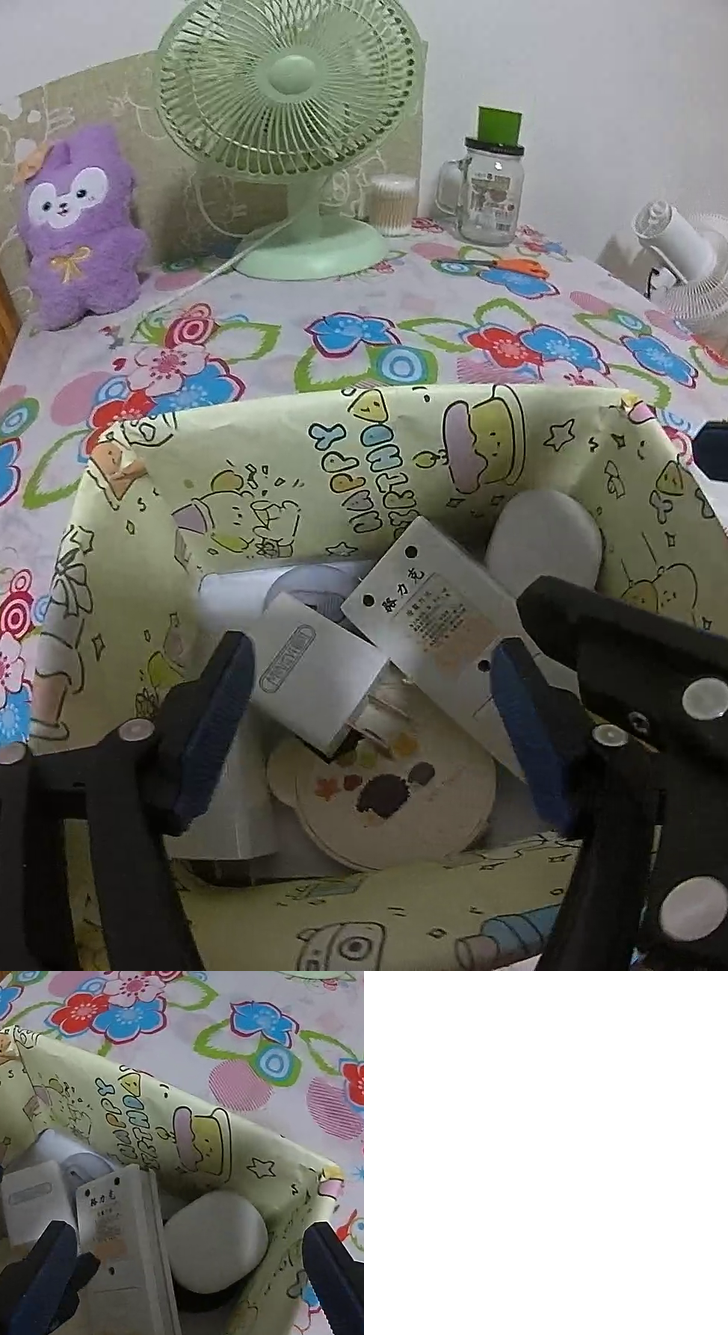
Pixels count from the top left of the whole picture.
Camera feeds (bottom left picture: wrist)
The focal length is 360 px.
In reality, the rounded white case at <215, 1247> is 5.3cm wide.
In the real scene, the grey-white flat card pack at <127, 1277> and the rounded white case at <215, 1247> are separated by 4.6cm, point to point.
